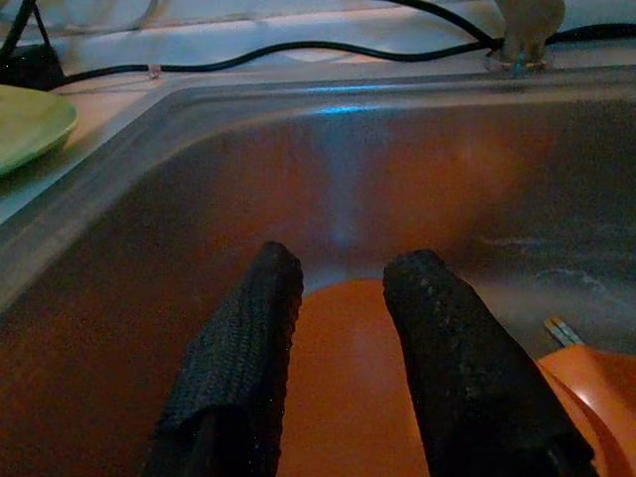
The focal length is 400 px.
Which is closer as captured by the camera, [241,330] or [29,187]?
[241,330]

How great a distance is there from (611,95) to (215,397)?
314mm

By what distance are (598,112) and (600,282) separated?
0.139 meters

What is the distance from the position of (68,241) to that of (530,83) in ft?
0.982

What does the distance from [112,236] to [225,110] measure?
13.2 centimetres

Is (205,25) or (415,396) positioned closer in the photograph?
(415,396)

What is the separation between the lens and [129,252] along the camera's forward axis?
207 millimetres

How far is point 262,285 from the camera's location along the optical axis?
79 millimetres

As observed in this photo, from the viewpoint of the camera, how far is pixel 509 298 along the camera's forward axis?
0.331 meters

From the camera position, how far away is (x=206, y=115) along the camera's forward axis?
285 mm

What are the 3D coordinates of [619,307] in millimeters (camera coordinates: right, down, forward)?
(238, 56, 311)

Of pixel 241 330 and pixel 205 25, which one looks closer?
pixel 241 330

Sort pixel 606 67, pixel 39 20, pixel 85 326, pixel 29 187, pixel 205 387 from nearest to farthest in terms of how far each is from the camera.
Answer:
pixel 205 387 → pixel 85 326 → pixel 29 187 → pixel 606 67 → pixel 39 20

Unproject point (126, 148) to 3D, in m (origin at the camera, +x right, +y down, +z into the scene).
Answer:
(-0.116, -0.053, 0.245)

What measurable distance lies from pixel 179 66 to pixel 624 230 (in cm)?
39.8

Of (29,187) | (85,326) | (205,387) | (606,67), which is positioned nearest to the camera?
(205,387)

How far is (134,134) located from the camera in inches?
10.24

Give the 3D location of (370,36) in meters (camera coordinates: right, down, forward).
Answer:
(0.045, -0.167, 0.333)

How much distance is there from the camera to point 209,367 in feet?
0.199

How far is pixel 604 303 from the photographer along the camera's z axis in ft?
1.034

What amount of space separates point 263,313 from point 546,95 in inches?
11.04

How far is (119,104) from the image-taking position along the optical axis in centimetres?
31.7

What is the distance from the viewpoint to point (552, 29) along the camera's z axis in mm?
256
